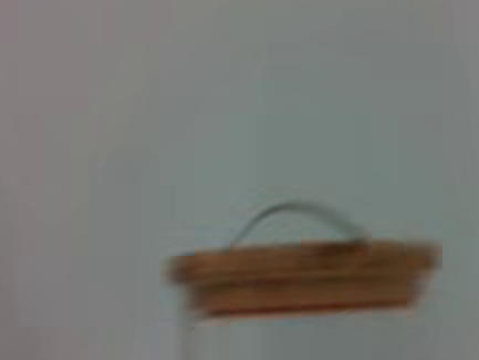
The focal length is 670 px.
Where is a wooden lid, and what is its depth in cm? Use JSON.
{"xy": [309, 277], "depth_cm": 31.8}
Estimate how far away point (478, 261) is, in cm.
40.2
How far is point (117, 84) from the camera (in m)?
0.43
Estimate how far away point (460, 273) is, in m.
0.40
